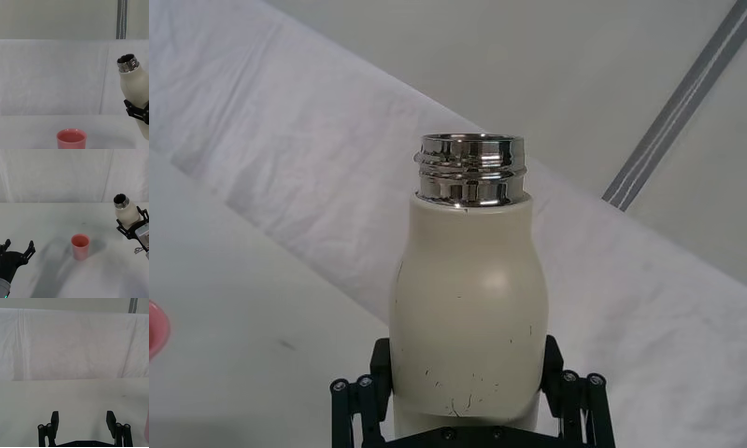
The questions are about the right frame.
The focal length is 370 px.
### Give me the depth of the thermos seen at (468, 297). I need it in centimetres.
12.9 cm.

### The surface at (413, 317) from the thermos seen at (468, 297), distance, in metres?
0.024 m.

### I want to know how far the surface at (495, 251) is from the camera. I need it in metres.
0.130 m.

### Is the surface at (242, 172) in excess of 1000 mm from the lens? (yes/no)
No.

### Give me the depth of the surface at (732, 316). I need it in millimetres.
478 mm.

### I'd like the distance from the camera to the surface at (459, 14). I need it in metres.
0.808 m.

